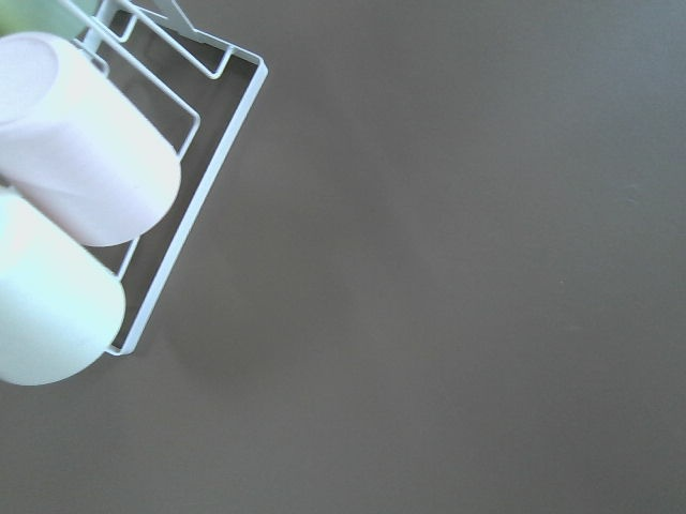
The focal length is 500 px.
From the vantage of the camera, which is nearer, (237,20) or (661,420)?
(661,420)

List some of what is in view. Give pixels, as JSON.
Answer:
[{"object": "cup rack", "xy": [197, 221]}]

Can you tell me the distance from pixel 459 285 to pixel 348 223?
0.083 metres

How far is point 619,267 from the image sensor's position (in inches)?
12.44

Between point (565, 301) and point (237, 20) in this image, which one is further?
point (237, 20)

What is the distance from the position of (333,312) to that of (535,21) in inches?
9.27

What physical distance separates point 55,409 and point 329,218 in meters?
0.228

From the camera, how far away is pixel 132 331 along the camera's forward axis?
1.110 feet

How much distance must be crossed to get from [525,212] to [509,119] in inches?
2.45

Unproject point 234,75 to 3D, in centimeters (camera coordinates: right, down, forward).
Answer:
(-7.7, -12.9, 34.9)

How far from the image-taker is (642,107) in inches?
12.71

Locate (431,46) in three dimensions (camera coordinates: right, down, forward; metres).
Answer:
(0.059, -0.143, 0.334)

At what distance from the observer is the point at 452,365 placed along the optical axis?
1.051 feet

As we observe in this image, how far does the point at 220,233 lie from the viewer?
0.341 metres

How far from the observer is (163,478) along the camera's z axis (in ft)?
1.087

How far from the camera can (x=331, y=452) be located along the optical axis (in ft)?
1.066

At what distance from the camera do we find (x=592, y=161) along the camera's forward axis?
0.321m
